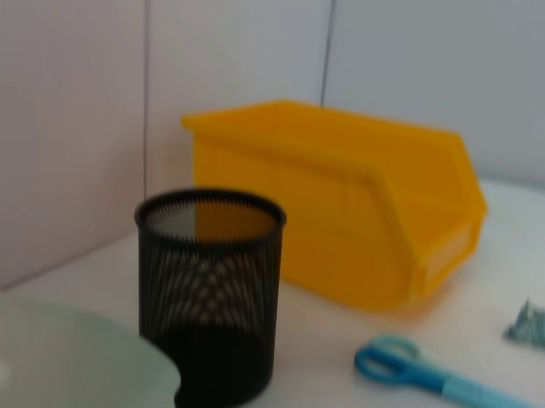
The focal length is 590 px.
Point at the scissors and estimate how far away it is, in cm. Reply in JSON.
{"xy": [403, 367], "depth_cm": 35.8}
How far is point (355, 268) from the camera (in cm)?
41.4
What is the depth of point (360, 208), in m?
0.396
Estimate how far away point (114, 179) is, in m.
0.500
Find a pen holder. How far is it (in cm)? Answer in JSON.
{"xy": [210, 243], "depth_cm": 28.3}
